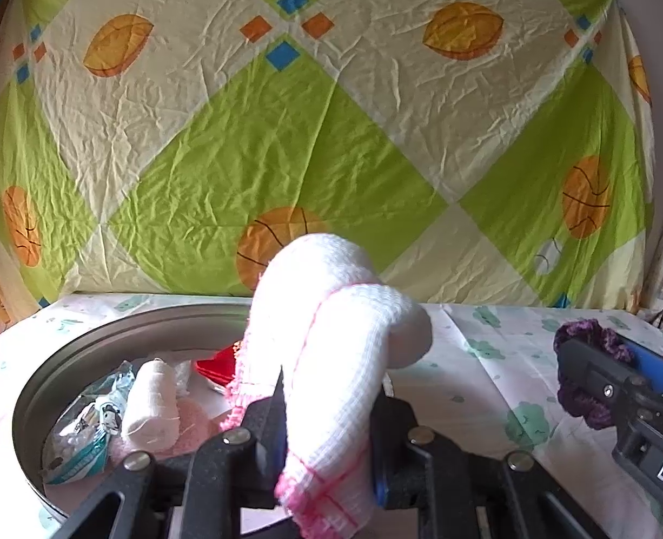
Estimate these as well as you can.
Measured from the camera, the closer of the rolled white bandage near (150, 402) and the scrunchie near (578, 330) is the scrunchie.
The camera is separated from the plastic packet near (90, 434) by 14.0 centimetres.
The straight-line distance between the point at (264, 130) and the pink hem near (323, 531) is 45.2 centimetres.
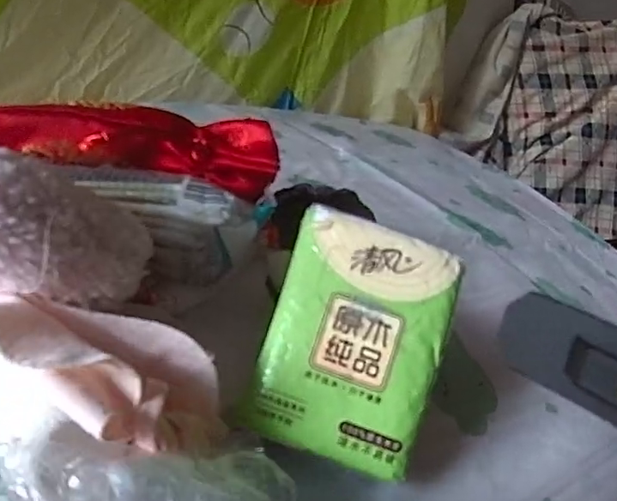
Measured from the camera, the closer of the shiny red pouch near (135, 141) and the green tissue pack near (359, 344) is the green tissue pack.
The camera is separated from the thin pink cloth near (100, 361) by 10.7 centimetres.
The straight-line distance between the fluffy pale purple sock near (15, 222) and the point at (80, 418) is 4.5 centimetres.
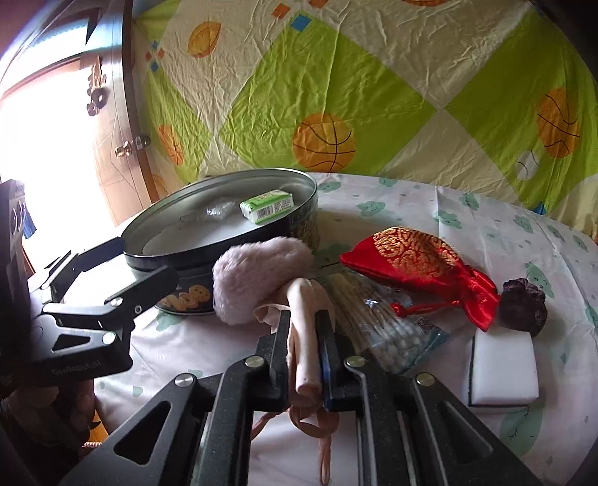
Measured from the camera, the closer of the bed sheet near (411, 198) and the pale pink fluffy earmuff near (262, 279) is the pale pink fluffy earmuff.
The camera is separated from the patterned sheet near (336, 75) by 33.9 centimetres.
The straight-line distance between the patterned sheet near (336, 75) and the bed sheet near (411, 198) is 28.1 centimetres.
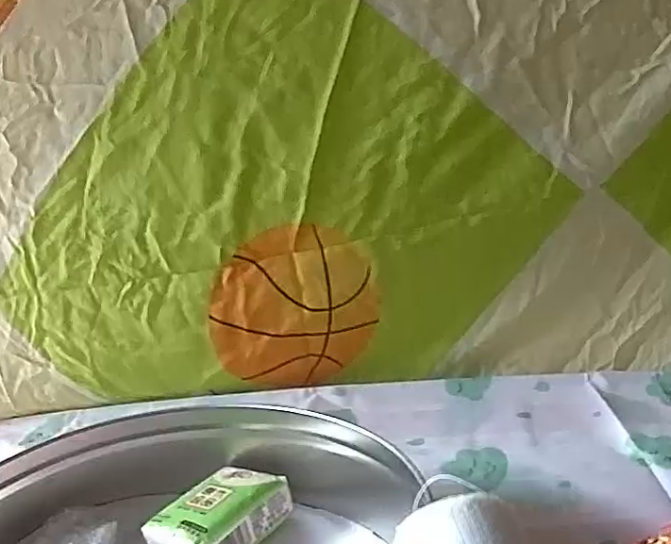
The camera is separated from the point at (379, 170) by 44.6 centimetres.
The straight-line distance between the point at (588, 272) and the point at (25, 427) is 56.1 centimetres.
